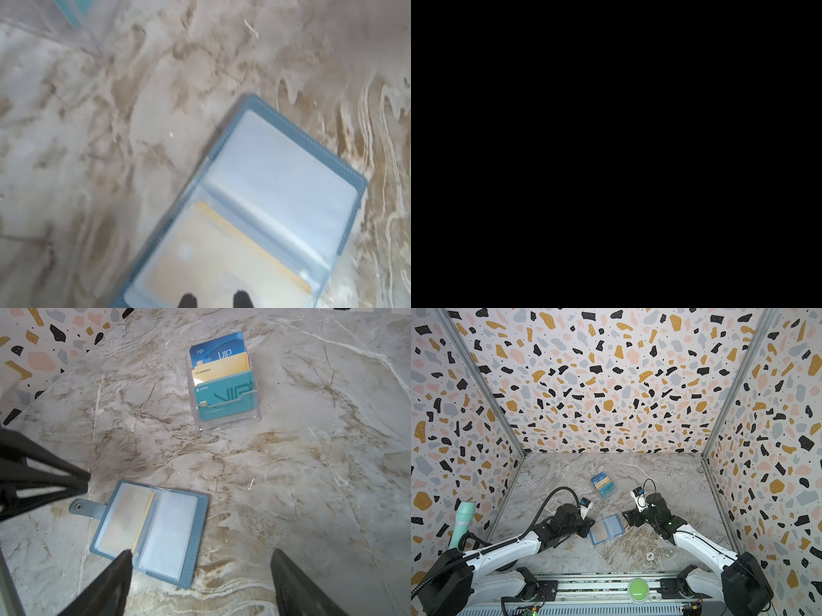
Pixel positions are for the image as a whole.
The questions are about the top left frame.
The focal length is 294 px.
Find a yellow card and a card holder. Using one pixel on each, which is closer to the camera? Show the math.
Yellow card: at (222, 255), depth ≈ 17.2 cm
Card holder: at (281, 165), depth ≈ 19.6 cm
Comparison: 17.2 < 19.6
Answer: yellow card
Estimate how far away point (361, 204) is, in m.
0.211
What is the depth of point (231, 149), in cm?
19.2
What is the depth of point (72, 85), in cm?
19.2
